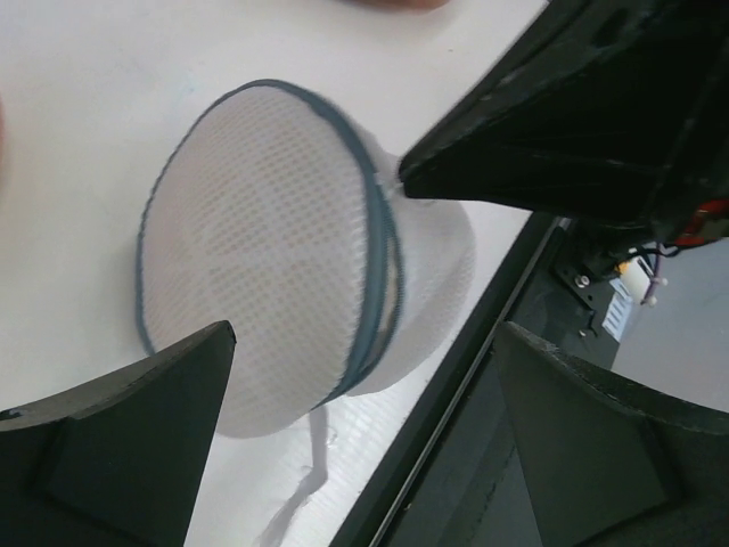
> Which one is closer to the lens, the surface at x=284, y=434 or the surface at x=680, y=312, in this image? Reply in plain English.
The surface at x=284, y=434, it seems.
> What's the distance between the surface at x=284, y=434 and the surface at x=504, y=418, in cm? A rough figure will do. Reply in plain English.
Close to 20 cm.
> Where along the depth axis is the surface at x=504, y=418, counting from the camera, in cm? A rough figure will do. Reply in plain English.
The depth is 40 cm.
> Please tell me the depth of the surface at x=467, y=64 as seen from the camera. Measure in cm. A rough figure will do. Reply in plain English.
The depth is 50 cm.
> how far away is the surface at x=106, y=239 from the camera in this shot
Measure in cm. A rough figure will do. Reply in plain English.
30 cm or so.
